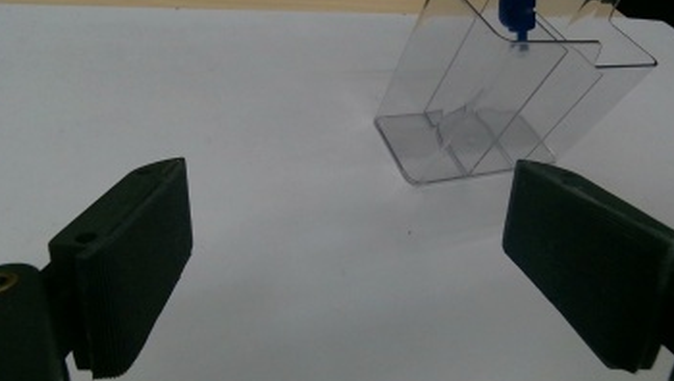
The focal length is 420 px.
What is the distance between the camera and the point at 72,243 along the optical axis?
0.211 feet

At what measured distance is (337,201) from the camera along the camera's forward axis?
9.10 inches

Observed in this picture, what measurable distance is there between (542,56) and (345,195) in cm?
11.8

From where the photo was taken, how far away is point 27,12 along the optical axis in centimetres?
26.1

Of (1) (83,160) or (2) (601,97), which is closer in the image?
(1) (83,160)

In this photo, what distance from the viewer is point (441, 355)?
19.3 centimetres

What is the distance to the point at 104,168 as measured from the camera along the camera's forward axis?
0.206m

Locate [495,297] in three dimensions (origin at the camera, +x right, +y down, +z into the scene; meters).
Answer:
(0.082, 0.055, 0.219)

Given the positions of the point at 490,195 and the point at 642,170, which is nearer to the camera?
the point at 490,195

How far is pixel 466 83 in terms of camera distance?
0.204m

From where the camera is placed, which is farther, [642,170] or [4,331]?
[642,170]

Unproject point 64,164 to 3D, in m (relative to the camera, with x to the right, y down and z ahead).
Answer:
(-0.136, -0.013, 0.202)

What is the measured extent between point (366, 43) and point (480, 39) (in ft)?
0.531

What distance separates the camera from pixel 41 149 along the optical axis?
203 millimetres

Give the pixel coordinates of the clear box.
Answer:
(509, 93)

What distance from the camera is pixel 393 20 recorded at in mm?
370

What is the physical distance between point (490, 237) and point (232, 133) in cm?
16.0

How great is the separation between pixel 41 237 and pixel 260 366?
111mm
